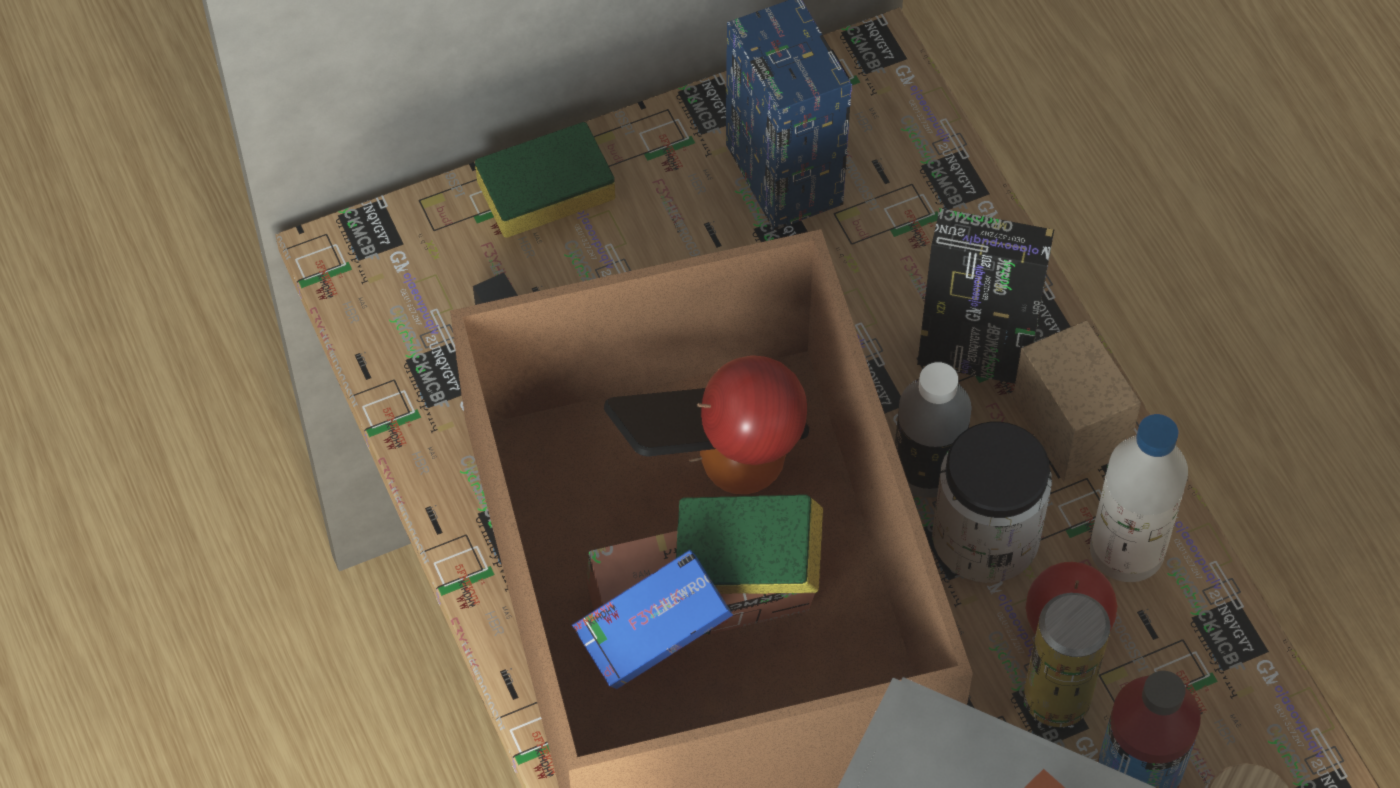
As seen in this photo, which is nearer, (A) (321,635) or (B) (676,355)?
(B) (676,355)

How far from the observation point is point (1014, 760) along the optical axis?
1925mm

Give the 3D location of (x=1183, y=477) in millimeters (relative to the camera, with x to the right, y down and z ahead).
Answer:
(369, 64, 2245)

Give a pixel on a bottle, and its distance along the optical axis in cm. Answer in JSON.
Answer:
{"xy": [1152, 730], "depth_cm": 215.6}

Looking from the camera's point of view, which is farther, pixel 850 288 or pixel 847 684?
pixel 850 288

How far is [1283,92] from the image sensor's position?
3404 millimetres

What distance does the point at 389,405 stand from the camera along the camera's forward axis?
8.001 feet

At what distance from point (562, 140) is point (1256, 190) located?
109.4cm

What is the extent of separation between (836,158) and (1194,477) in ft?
2.744

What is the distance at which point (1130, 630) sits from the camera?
2331mm

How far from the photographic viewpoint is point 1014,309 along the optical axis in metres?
2.353

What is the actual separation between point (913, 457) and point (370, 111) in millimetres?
546

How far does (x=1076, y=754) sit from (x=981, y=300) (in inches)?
20.80

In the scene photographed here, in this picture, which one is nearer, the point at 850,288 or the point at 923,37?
the point at 850,288

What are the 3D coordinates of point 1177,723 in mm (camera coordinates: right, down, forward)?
(350, 242, 2156)

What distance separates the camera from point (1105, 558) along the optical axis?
7.670 ft

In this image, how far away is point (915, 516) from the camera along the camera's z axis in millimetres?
2191

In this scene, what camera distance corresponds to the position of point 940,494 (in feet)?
7.532
